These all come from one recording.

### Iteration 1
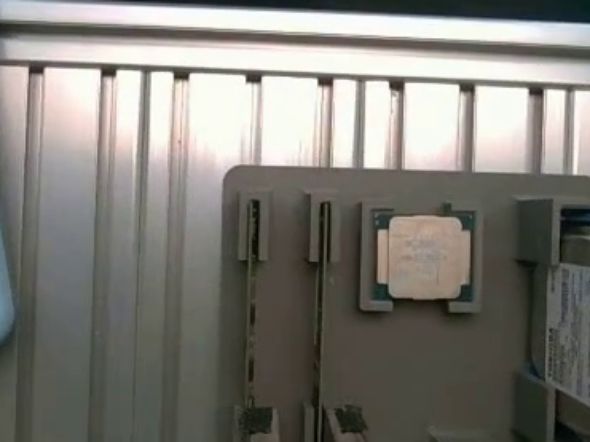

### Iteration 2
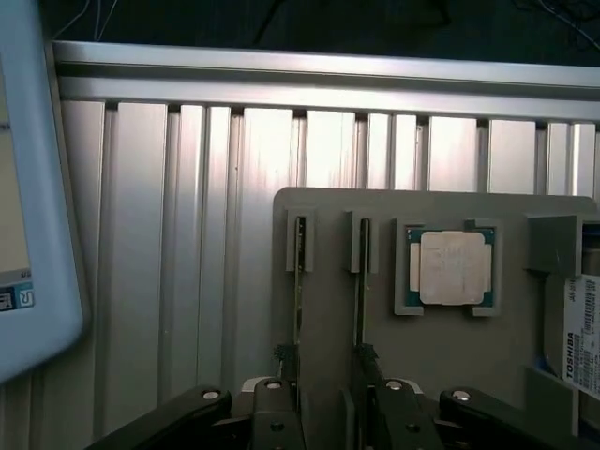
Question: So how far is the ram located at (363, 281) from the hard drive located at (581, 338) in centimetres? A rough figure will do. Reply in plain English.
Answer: The distance is about 12 centimeters.

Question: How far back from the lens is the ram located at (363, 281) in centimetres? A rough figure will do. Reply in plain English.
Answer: Maybe 20 centimeters.

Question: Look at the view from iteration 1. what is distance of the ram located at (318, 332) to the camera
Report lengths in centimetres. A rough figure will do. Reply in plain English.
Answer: Looks like 33 centimeters.

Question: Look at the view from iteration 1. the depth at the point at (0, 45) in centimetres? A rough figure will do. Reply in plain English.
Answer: Depth: 33 centimeters.

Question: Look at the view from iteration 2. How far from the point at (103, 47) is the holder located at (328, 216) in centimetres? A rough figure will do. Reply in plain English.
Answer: Just about 18 centimeters.

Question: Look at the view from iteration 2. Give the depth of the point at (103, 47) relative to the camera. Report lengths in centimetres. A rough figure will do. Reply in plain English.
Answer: The point at (103, 47) sits about 23 centimeters away.

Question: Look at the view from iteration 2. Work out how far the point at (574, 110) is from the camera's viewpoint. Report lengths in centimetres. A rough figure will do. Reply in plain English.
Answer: 24 centimeters.

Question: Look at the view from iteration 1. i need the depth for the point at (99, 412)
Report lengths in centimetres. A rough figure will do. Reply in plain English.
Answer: I'd say 34 centimeters.

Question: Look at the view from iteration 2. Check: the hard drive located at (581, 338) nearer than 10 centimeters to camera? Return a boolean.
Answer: False

